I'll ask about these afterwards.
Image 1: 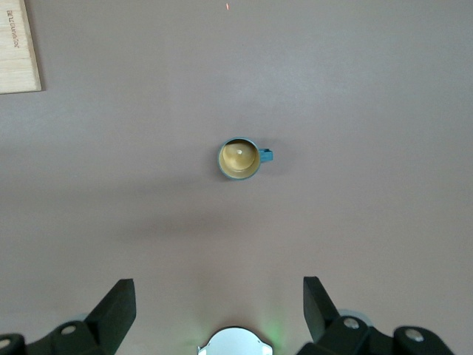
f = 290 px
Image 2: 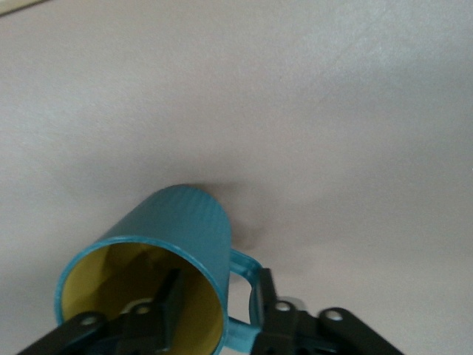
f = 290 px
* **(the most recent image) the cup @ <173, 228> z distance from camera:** 13.7 cm.
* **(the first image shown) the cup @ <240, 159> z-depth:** 61.6 cm.
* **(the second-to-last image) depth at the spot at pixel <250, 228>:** 66.6 cm.
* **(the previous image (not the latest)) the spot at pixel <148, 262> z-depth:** 68.9 cm.
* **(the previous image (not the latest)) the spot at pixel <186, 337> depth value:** 72.5 cm.
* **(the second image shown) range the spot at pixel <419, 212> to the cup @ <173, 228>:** 18.3 cm.
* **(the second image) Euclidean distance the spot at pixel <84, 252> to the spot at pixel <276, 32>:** 17.1 cm.
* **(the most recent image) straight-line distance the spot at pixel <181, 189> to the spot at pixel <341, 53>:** 14.3 cm.
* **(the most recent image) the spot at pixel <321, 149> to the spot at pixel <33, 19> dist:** 21.3 cm.
